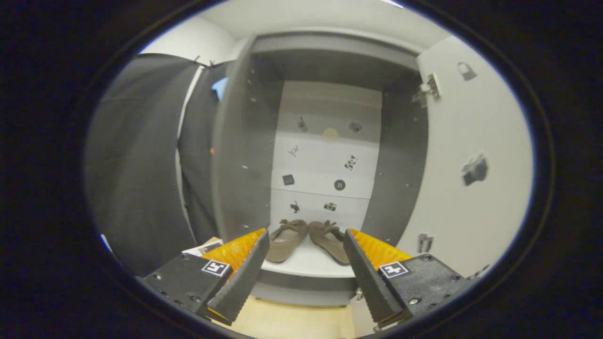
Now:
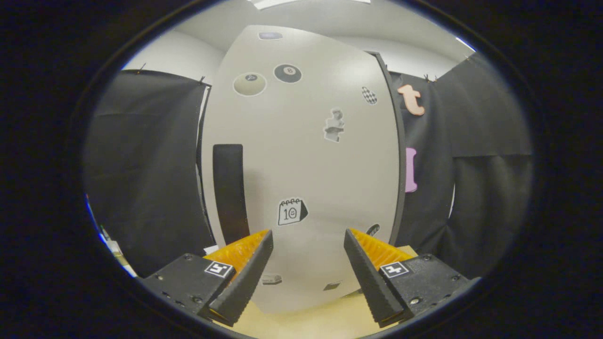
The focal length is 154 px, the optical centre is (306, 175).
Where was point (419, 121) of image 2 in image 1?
hidden
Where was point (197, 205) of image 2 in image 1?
[176, 197]
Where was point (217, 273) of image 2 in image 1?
on the gripper
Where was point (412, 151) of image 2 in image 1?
hidden
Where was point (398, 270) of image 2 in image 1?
on the gripper
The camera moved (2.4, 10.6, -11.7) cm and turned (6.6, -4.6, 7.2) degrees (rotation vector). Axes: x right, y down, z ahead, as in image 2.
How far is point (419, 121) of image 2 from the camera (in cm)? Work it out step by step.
In image 1: hidden, so can't triangulate
Depth ≈ 73.9 cm
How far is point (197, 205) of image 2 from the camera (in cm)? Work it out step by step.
In image 1: (176, 197)
Lens distortion: too large to triangulate
Depth ≈ 88.9 cm
